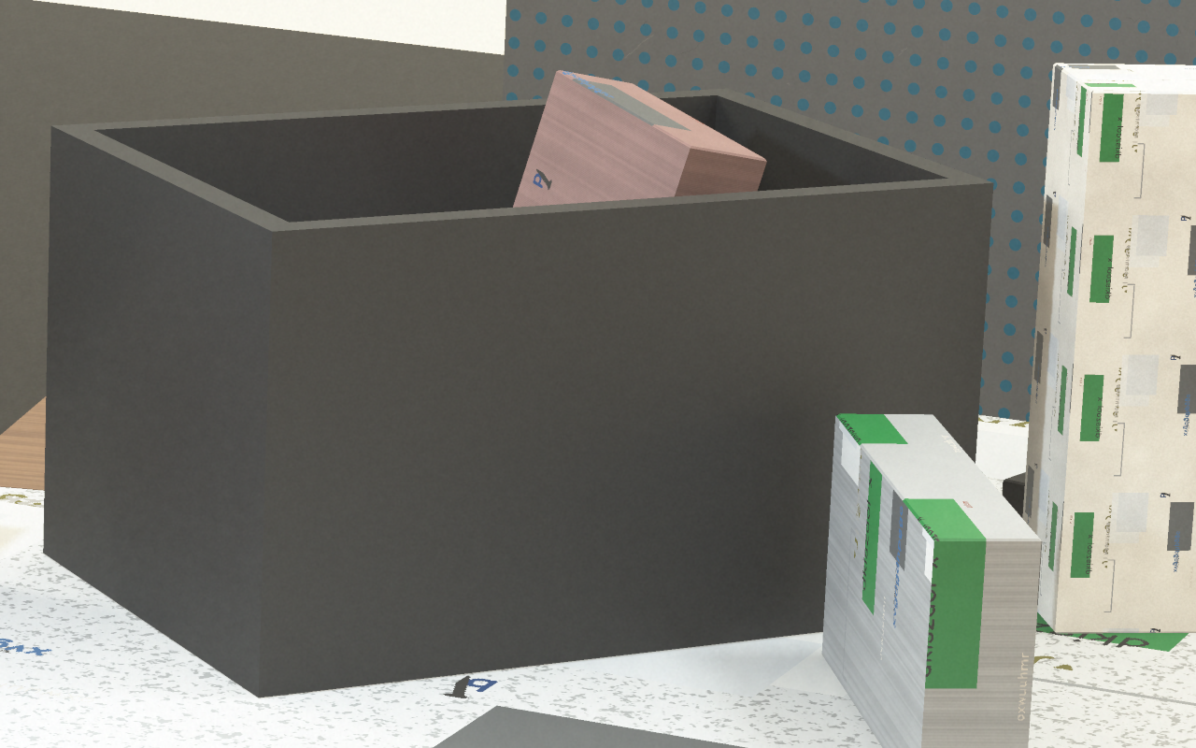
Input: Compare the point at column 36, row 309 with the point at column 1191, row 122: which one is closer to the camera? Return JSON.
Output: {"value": "point at column 1191, row 122"}
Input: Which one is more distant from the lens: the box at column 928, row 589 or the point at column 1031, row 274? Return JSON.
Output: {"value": "point at column 1031, row 274"}
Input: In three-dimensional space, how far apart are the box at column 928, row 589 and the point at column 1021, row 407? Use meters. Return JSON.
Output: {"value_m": 0.86}
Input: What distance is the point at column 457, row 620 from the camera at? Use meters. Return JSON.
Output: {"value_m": 1.79}
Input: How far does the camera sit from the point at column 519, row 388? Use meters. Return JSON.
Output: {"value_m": 1.78}
